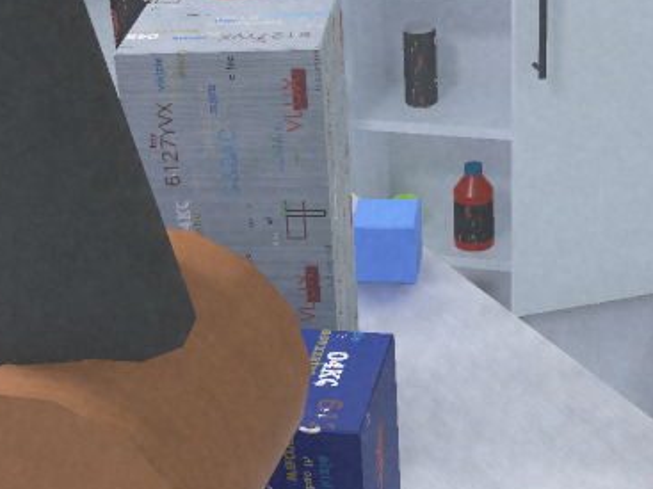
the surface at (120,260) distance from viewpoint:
37.4 cm.
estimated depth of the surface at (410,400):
69.2 cm.
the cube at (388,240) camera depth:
78.3 cm.
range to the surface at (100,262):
36.9 cm.
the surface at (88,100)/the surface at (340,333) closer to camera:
The surface at (88,100).
